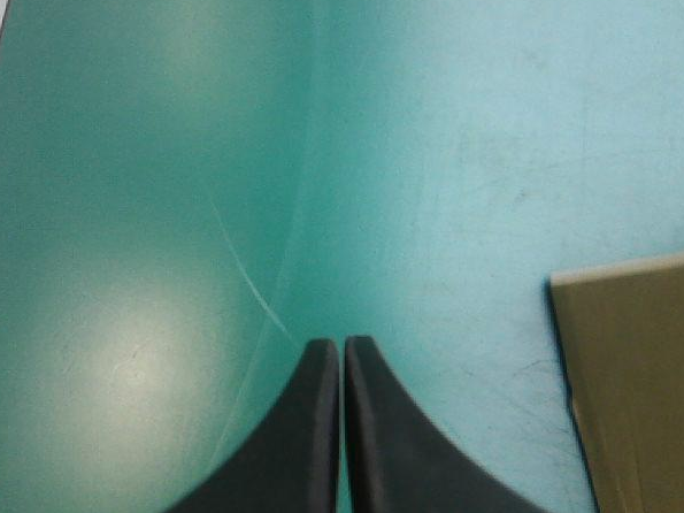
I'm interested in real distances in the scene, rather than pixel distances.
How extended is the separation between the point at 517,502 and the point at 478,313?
25.2cm

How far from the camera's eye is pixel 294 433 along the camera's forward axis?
8.2 cm

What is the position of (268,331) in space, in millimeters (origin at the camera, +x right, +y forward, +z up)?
(-41, 316, -42)

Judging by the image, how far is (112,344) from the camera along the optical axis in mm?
319

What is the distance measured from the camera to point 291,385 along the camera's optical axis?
0.314ft

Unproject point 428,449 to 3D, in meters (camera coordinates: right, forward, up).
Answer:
(0.011, 0.078, -0.026)

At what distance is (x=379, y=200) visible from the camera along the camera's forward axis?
32.1 cm

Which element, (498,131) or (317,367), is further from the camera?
(498,131)

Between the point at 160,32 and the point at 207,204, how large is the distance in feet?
0.36

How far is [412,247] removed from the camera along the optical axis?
12.48 inches

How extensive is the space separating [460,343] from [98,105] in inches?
9.83

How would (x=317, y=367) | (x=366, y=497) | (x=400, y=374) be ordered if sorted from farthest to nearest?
(x=400, y=374) → (x=317, y=367) → (x=366, y=497)

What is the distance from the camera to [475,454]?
30.4cm

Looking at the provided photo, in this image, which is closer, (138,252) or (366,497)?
(366,497)

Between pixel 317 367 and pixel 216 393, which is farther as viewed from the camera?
pixel 216 393

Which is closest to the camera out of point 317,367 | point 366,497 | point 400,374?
point 366,497

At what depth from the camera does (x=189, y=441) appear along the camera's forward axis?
0.31m

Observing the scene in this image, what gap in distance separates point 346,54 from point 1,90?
0.21 m

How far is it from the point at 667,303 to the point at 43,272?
341 millimetres

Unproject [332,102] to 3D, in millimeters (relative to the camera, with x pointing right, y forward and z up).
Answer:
(-5, 329, 90)

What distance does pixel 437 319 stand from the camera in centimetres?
31.2

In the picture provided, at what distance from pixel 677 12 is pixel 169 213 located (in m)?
0.31

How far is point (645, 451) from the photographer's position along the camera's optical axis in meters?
0.30
